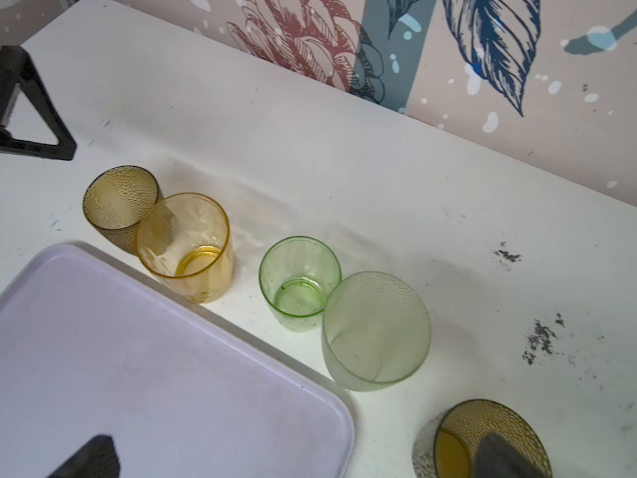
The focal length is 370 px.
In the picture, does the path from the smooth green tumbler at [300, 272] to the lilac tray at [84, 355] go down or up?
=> down
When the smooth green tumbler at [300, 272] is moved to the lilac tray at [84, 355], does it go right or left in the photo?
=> left
